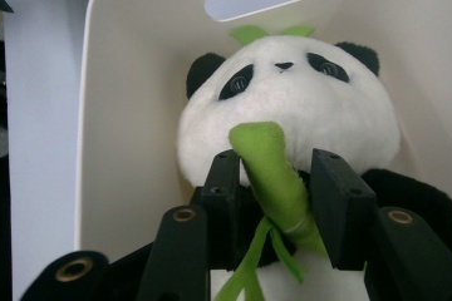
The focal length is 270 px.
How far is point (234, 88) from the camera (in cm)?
14.6
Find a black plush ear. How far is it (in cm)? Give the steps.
Location: (206, 64)
Opposite edges: (186, 85), (215, 54)
Apparent size = √((215 - 186)² + (85 - 54)²) = 42 px
Real size ≈ 3.1 cm
Depth = focal length · real size / apparent size = 270 · 3.1 / 42 = 19.9 cm
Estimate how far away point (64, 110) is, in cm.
31.2
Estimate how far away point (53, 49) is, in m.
0.342
